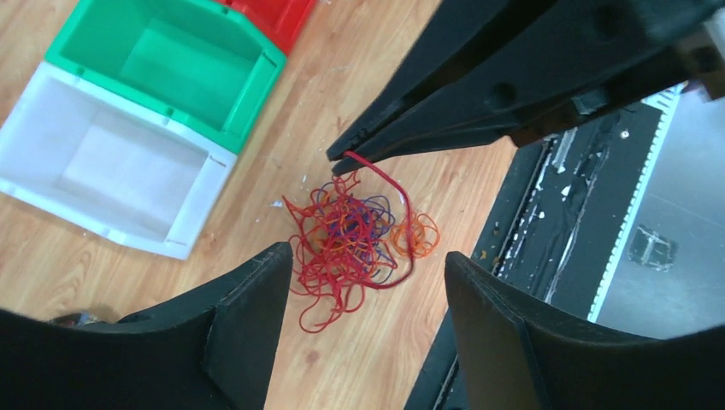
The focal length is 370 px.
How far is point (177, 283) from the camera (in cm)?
39.8
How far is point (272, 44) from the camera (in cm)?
38.5
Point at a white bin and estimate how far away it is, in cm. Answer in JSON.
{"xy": [104, 164], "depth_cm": 40.2}
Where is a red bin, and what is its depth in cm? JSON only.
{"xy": [278, 27], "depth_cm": 38.6}
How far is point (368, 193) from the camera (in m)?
0.425
